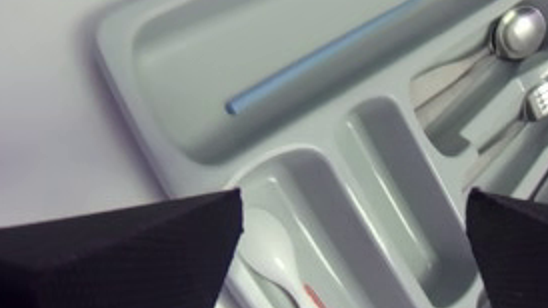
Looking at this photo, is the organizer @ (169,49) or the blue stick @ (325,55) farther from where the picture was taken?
the blue stick
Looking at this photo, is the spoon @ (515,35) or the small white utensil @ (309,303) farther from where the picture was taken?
the spoon
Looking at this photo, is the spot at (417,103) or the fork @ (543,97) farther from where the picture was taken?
the fork @ (543,97)
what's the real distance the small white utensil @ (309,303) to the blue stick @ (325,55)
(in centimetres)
14.1 centimetres
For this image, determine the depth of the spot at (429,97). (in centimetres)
29.5 centimetres
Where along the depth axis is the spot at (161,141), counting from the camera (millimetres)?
187 millimetres
